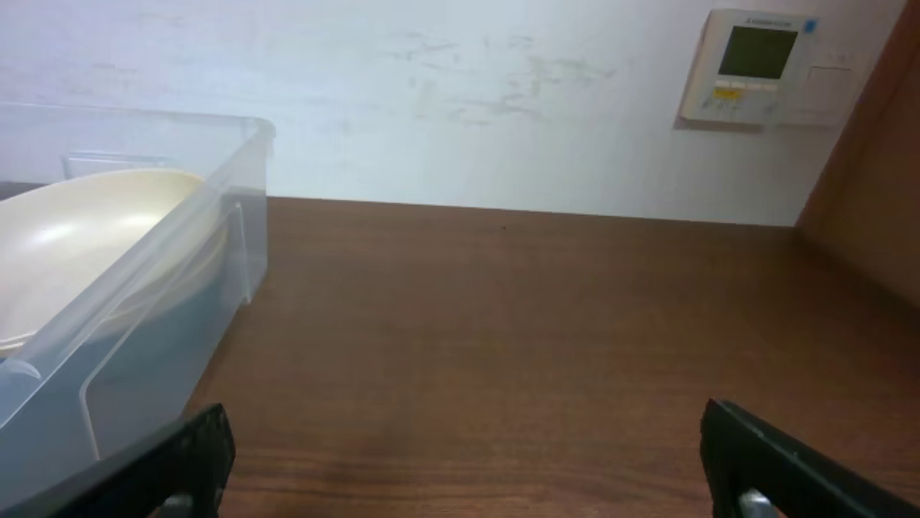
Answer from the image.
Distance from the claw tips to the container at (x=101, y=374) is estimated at 7.2 inches.
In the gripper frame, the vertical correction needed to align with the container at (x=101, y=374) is 2.2 inches down.
